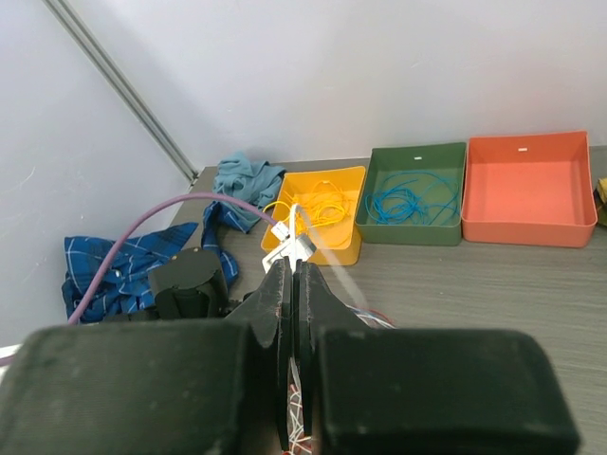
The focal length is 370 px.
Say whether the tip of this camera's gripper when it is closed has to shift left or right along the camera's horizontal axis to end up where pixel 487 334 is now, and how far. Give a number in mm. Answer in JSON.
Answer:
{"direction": "right", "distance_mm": 20}

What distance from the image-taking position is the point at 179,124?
0.963 meters

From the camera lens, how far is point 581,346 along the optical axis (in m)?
0.486

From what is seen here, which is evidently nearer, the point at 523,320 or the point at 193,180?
the point at 523,320

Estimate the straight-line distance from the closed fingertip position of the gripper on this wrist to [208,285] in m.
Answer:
0.224

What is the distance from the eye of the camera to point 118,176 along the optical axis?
2.957 feet

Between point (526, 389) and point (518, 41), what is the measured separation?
684 mm

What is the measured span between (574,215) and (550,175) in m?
0.095

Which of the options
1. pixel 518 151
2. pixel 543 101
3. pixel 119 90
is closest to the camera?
pixel 543 101

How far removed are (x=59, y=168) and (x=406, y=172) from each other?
735 millimetres

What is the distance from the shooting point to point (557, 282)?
54.5cm

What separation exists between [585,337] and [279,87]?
26.54 inches

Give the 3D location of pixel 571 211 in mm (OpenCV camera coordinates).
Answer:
(437, -25, 602)

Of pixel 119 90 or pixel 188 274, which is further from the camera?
pixel 119 90

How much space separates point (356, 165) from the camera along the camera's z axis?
85.6 cm

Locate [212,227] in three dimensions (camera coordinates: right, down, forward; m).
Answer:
(-0.202, 0.000, 0.816)

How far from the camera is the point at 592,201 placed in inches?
21.24

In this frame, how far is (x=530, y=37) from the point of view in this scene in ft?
1.819

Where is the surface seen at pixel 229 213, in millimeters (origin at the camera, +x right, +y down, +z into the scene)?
(-159, -28, 791)

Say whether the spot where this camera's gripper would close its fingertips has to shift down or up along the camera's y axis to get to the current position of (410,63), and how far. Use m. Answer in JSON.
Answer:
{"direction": "up", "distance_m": 0.303}

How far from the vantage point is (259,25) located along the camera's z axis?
2.206ft

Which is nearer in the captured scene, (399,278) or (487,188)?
(399,278)

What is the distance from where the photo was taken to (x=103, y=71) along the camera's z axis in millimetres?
848

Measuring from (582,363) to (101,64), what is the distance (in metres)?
1.047

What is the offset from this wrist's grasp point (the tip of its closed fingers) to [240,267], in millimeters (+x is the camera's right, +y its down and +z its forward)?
(-133, 68, 634)

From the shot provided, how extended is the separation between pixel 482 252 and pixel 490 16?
364 mm

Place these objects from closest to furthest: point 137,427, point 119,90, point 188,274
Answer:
1. point 137,427
2. point 188,274
3. point 119,90
